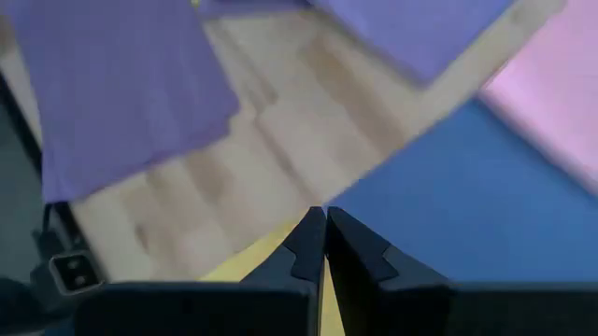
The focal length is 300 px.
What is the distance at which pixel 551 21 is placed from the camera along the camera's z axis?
305 mm

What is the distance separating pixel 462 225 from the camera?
0.941 feet

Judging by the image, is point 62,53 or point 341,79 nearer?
point 341,79

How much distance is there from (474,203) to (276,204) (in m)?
0.19

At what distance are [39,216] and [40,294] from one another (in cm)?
11.0

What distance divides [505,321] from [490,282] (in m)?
0.30

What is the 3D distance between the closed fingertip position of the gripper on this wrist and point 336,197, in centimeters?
20.3

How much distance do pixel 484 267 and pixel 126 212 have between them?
37.7 centimetres

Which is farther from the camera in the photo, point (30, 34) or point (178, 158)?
point (30, 34)

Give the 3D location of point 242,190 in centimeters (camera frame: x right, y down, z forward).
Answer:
(-6.2, 2.3, 32.7)

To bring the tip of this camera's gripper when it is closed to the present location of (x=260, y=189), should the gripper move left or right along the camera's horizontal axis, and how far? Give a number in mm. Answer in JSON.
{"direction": "left", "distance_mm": 53}

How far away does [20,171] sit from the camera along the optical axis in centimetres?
37.4

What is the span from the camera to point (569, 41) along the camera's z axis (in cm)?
29.9

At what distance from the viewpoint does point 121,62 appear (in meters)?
0.38

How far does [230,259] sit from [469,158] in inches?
10.33

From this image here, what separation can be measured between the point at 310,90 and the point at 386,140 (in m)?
0.10

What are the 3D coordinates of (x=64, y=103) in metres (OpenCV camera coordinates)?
(-0.301, -0.085, 0.382)

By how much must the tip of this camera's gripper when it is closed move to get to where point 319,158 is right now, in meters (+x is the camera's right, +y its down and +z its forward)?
(0.009, -0.030, 0.211)

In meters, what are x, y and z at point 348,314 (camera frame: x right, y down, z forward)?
(0.013, 0.038, 0.079)

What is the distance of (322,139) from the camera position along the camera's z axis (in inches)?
12.69

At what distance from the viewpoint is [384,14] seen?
0.33 meters

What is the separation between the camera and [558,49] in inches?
11.78

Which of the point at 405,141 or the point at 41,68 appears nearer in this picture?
the point at 405,141

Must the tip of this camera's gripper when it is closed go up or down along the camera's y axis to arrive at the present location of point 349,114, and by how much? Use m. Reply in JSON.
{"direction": "up", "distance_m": 0.077}

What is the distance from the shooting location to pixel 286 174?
1.057 feet
